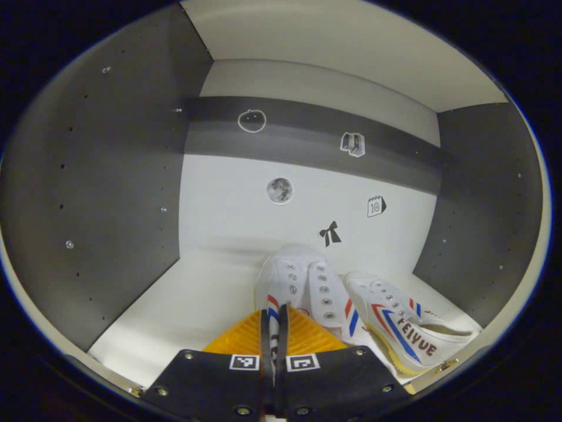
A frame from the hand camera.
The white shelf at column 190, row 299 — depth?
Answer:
The white shelf at column 190, row 299 sits about 21.9 cm away.
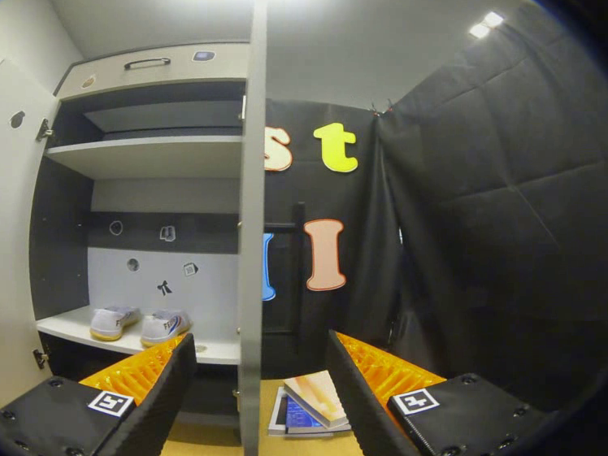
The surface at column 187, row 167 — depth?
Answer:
The surface at column 187, row 167 sits about 57.0 cm away.
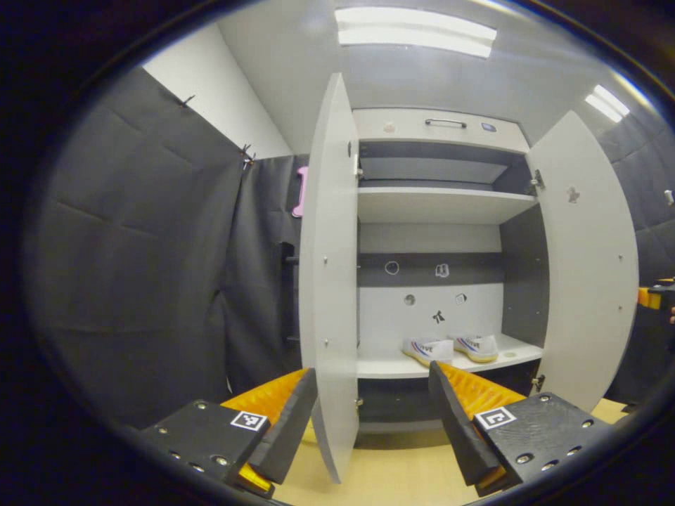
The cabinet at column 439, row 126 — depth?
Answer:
The cabinet at column 439, row 126 sits about 49.4 cm away.
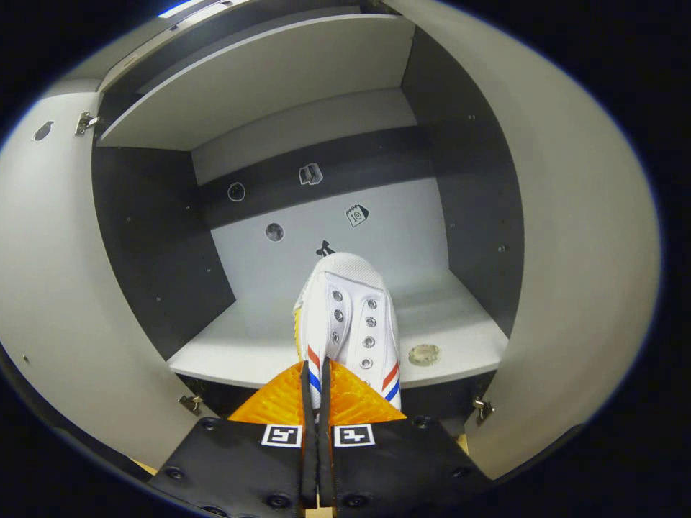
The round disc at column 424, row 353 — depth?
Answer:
The round disc at column 424, row 353 sits about 23.5 cm away.
